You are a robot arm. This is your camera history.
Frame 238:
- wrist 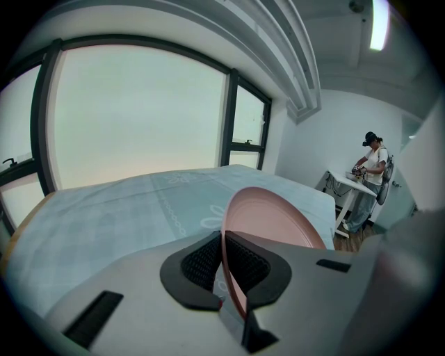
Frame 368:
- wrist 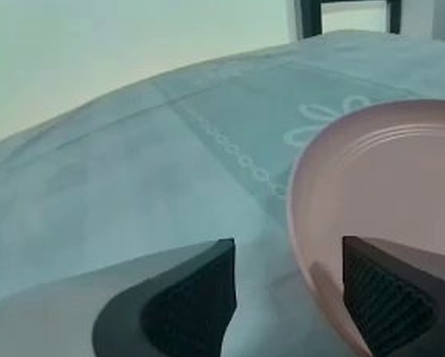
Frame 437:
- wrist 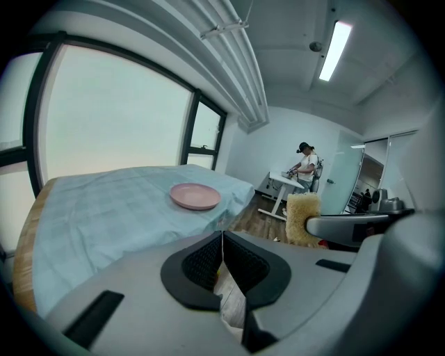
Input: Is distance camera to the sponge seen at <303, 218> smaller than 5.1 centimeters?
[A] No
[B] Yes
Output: [A]
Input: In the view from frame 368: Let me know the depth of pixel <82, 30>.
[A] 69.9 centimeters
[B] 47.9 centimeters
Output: [A]
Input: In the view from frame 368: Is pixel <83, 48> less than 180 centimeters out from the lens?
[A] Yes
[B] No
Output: [A]
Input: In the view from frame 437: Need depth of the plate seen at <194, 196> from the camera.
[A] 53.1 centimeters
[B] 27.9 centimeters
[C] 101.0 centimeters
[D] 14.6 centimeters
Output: [A]
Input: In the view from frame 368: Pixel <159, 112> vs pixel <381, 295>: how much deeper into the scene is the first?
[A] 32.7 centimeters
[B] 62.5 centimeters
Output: [A]
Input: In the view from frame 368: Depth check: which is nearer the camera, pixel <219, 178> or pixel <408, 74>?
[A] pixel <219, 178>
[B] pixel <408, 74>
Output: [A]
